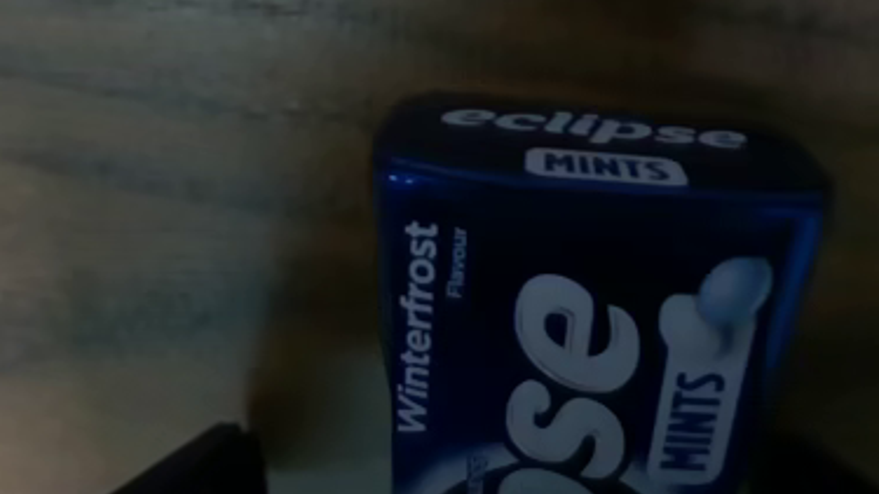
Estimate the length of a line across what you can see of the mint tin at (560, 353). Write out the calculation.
Real size ≈ 3.4 cm
Opposite edges: (385, 353), (777, 353)
Apparent size = 777 − 385 = 392 px
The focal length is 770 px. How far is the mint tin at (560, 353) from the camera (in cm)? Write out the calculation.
Depth = focal length × real size ÷ apparent size = 770 × 3.4 ÷ 392 = 6.7 cm
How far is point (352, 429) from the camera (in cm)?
9.9
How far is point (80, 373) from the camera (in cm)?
9.7
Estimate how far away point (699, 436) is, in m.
0.067
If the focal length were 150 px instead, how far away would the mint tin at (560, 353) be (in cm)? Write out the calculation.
Depth = focal length × real size ÷ apparent size = 150 × 3.4 ÷ 392 = 1.3 cm
